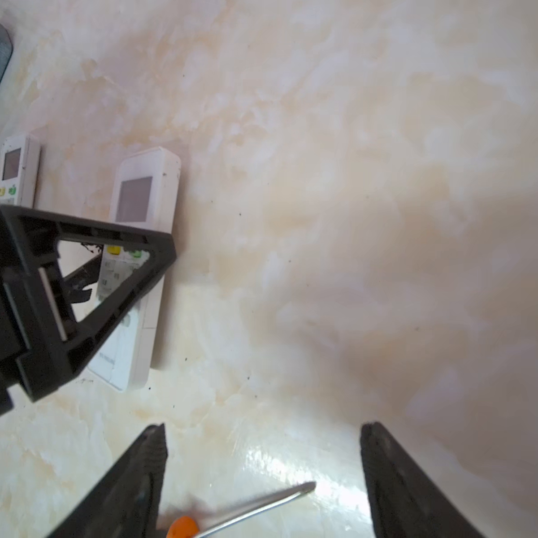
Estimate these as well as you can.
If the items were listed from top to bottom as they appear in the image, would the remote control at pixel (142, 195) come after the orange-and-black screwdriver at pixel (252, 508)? no
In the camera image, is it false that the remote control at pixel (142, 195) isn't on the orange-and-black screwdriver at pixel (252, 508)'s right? no
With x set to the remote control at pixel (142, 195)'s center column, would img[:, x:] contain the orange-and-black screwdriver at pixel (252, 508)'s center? yes
